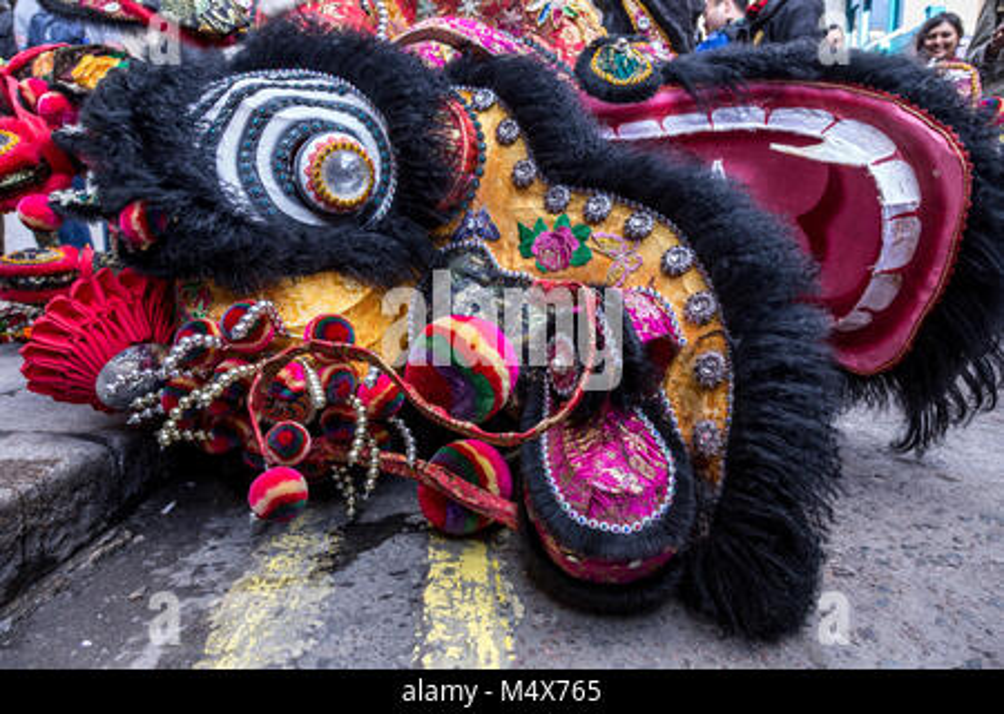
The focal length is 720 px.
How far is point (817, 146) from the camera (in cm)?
64.1
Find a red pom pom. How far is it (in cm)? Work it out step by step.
Position in the image: (471, 471)
Edges: (436, 527), (491, 447)
Apparent size = sqrt((491 - 436)^2 + (527 - 447)^2) = 97 px
Physical size: about 6.7 cm
Distance from the camera = focal length * physical size / apparent size = 720 * 6.7 / 97 = 49.7 cm
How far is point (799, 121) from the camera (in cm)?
64.1
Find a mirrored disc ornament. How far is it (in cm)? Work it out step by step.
Position in the image: (335, 172)
Edges: (309, 141), (360, 206)
Apparent size = sqrt((360 - 309)^2 + (206 - 141)^2) = 83 px
Physical size: about 5.9 cm
Distance from the camera = focal length * physical size / apparent size = 720 * 5.9 / 83 = 51.2 cm
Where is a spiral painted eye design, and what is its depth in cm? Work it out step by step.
Position in the image: (297, 148)
Edges: (192, 105), (393, 186)
Apparent size = sqrt((393 - 192)^2 + (186 - 105)^2) = 217 px
Physical size: about 15.4 cm
Distance from the camera = focal length * physical size / apparent size = 720 * 15.4 / 217 = 51.1 cm
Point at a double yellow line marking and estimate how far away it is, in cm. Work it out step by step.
Position in the image: (304, 587)
Edges: (215, 608), (520, 605)
Apparent size = sqrt((520 - 215)^2 + (608 - 605)^2) = 305 px
Physical size: about 19.2 cm
Distance from the camera = focal length * physical size / apparent size = 720 * 19.2 / 305 = 45.3 cm
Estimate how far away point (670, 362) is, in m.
0.479
